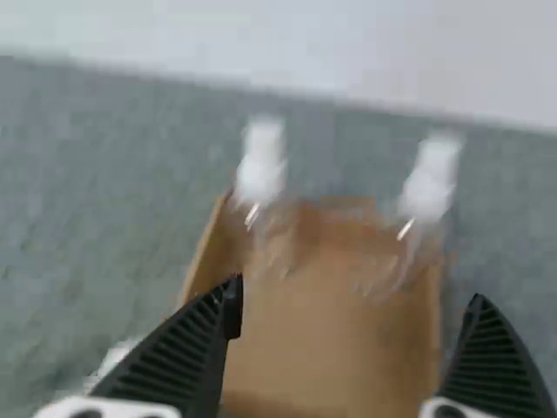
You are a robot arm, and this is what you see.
The Euclidean distance from point [145, 172] to the box @ [348, 348] measures 249 millimeters.
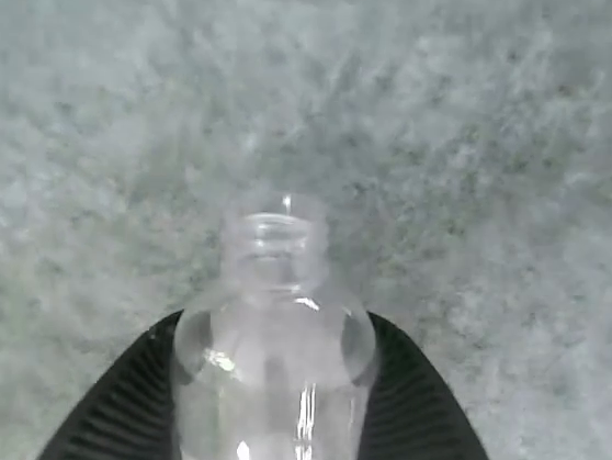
The Euclidean distance from point [91, 81] to point [25, 288] measures 61 millimeters.
